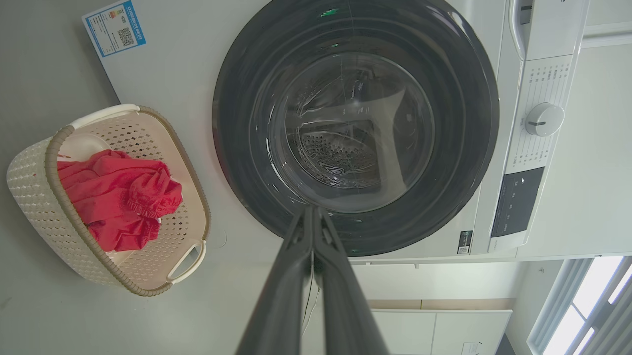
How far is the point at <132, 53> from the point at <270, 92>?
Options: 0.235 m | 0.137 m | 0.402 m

0.235 m

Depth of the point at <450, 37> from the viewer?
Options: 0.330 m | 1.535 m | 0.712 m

0.330 m

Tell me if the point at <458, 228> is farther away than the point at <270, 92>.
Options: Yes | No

Yes

